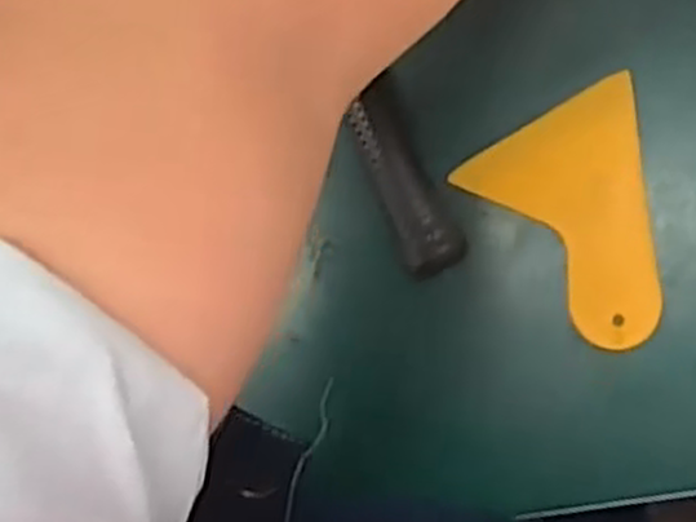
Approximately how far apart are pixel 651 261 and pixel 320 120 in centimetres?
18.6

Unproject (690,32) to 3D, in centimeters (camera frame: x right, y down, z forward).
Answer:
(14.3, -9.5, 39.6)

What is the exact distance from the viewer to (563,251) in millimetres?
401

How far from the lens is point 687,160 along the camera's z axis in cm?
39.6

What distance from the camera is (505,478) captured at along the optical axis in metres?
0.400

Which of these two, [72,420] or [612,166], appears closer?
[72,420]

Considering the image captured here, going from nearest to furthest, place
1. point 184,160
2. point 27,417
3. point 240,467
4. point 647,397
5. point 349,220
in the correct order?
point 27,417, point 184,160, point 240,467, point 647,397, point 349,220

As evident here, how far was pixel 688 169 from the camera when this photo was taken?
39.5cm

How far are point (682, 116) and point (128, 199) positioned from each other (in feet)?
0.869

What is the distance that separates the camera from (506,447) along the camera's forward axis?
0.402 meters

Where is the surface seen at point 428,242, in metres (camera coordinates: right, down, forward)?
(0.033, -0.008, 0.405)

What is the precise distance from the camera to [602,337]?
39.3 centimetres

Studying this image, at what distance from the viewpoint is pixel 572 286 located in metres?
0.397

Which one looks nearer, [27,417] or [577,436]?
[27,417]

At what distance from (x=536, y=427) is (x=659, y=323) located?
6.5cm

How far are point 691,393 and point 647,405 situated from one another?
1.8cm

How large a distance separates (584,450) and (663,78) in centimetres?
15.8

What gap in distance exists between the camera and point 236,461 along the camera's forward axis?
0.303m

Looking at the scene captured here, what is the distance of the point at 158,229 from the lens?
21.8cm

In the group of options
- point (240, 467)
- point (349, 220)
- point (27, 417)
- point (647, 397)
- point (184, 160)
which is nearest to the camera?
point (27, 417)

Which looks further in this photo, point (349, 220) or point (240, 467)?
point (349, 220)

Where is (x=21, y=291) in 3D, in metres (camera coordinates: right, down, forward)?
(-0.056, 0.005, 0.186)

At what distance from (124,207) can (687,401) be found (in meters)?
0.262
